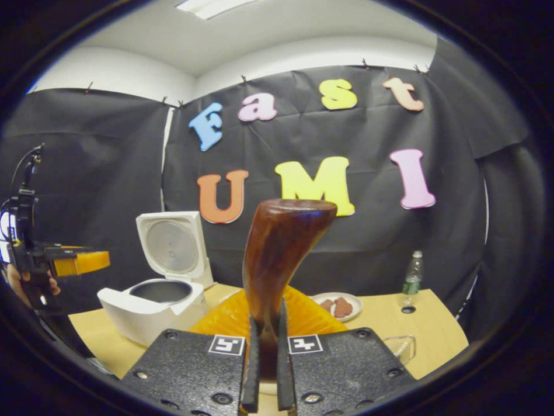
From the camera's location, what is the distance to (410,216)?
66.2 centimetres

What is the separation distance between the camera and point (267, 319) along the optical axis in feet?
0.294

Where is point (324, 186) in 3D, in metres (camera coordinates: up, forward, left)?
(0.112, 0.826, -0.217)

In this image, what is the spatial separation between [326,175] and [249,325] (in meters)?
0.815

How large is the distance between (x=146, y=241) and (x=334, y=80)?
4.262 feet

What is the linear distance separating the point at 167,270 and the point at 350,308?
0.654 metres

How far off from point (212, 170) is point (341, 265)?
83.6 centimetres

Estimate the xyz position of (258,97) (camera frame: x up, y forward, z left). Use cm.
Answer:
(75.2, 94.9, 10.0)

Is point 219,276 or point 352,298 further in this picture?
point 219,276

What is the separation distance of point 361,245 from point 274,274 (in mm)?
764

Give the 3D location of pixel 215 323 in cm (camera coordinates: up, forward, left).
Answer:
(-7.4, 8.4, 3.4)

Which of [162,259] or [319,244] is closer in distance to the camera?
[162,259]

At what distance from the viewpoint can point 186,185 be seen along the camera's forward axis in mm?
966

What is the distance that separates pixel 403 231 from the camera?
669 mm

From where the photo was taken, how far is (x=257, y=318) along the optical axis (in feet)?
0.297

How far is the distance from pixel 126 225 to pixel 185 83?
66.26 inches

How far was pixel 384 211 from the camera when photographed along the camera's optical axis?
71.0 cm

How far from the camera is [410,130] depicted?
67.5 cm

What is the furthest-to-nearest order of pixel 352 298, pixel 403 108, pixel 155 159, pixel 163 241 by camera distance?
pixel 155 159 → pixel 403 108 → pixel 352 298 → pixel 163 241

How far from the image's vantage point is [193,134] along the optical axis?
3.252 ft

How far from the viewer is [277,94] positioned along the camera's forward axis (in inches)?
36.89

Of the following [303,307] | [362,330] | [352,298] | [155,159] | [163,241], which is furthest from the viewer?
[155,159]

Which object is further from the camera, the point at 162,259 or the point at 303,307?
the point at 162,259
